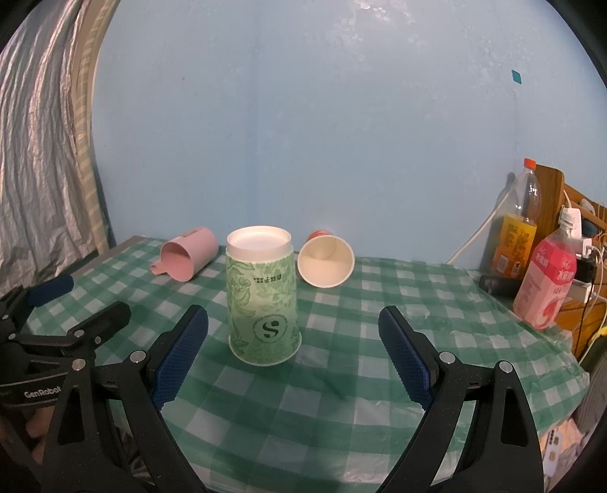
What's the camera's distance to pixel (x=106, y=299)?
Answer: 28.4 centimetres
is pixel (x=290, y=48) more distant from the lens than pixel (x=118, y=335)
Answer yes or no.
Answer: Yes
is pixel (x=377, y=142) further away than 20 centimetres from cam
Answer yes or no.
Answer: Yes
Tell me the distance between the camera and pixel (x=425, y=242).
Answer: 41.6 centimetres
Compute the depth of pixel (x=171, y=262) in camera coordinates.
Answer: 37.3 centimetres
Find the depth of pixel (x=290, y=107).
Answer: 36.5 centimetres
